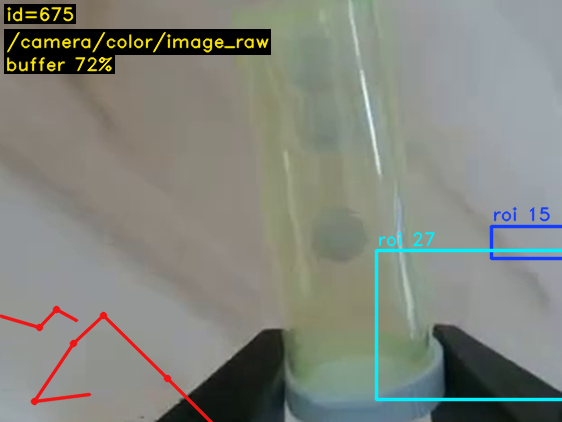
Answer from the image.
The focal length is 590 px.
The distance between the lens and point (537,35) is 14.2 centimetres.
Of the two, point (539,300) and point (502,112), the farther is point (539,300).
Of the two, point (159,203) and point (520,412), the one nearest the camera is point (520,412).
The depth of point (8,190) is 14.1 centimetres.
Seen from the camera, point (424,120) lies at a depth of 14.7 centimetres.
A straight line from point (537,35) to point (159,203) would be 9.9 centimetres long.
